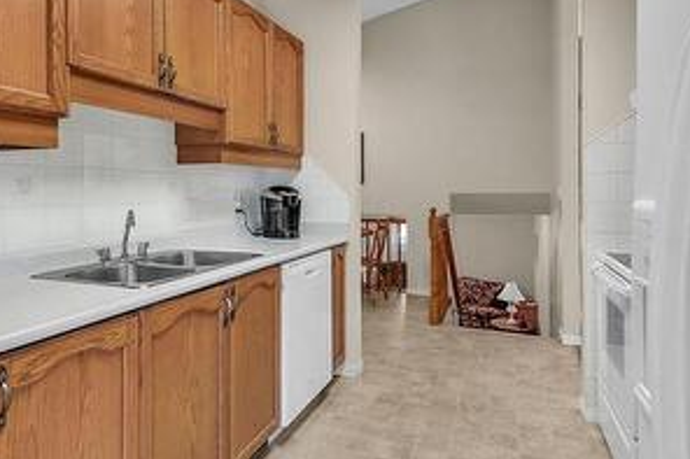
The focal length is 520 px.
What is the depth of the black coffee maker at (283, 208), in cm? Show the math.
Edge pixels: (280, 184), (280, 239)
True size ≈ 31.5 cm
Size in pixels = 239 − 184 = 55 px
Distance from the camera = focal length × true size / size in pixels = 520 × 31.5 / 55 = 297.8 cm
